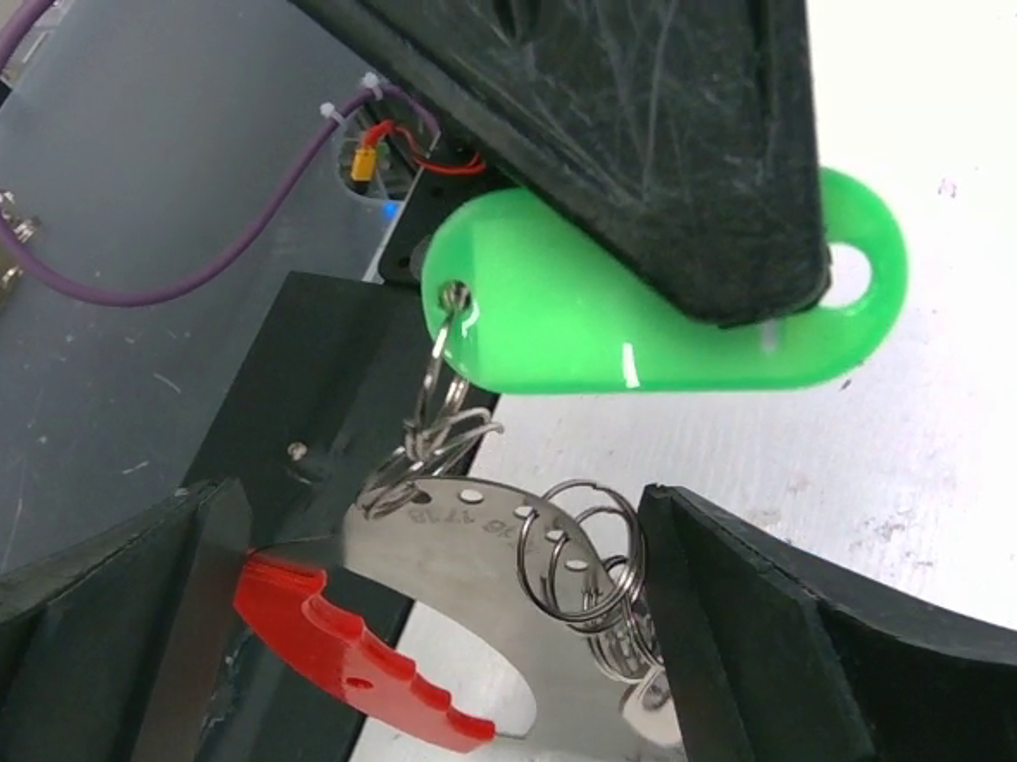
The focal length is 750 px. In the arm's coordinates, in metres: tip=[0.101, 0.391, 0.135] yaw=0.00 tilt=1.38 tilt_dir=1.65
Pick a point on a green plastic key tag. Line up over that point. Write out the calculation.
Green plastic key tag: pixel (567, 328)
Where the gripper would land: (438, 504)
Offset right in the picture ≈ 0.041 m
Offset up in the picture ≈ -0.010 m, ignoring height (the point only appears above the landing spot because of the viewpoint)
Picture right, in the arm's axes = (cos(yaw), sin(yaw)) = (cos(0.00), sin(0.00)) = (1.000, 0.000)
Picture up, in the arm's axes = (-sin(yaw), cos(yaw)) = (0.000, 1.000)
Move = offset right × picture right + offset up × picture up = 0.041 × (1.000, 0.000) + (-0.010) × (0.000, 1.000) = (0.041, -0.010) m
Target = tip + move = (0.101, 0.391) + (0.041, -0.010) = (0.142, 0.381) m
Distance to move = √(0.041² + (-0.010)²) = 0.042 m
Lined up to begin with (within 0.02 m)? 0.042 ≥ 0.02, so no
